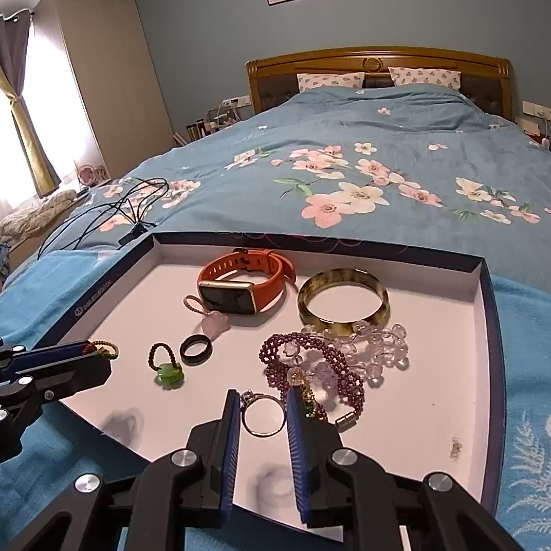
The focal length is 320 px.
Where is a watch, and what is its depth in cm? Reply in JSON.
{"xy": [246, 298], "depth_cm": 21.1}
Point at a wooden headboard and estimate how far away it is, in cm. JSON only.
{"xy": [263, 77], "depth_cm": 175.0}
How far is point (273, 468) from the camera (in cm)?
14.1
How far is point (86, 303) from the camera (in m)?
0.24
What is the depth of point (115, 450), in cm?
16.3
